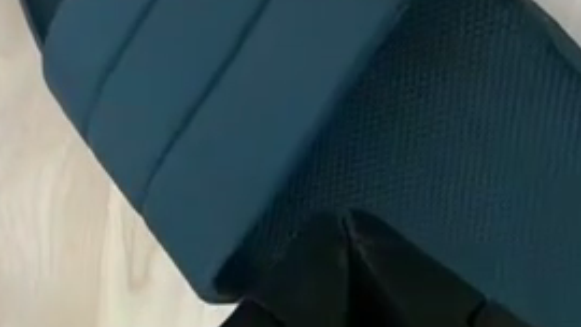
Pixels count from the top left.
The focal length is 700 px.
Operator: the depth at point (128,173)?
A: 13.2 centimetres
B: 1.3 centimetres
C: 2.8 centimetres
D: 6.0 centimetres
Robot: A: 13.2 centimetres
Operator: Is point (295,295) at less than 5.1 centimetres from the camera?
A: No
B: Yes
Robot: A: No
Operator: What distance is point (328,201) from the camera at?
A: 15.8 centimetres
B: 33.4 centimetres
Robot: A: 15.8 centimetres
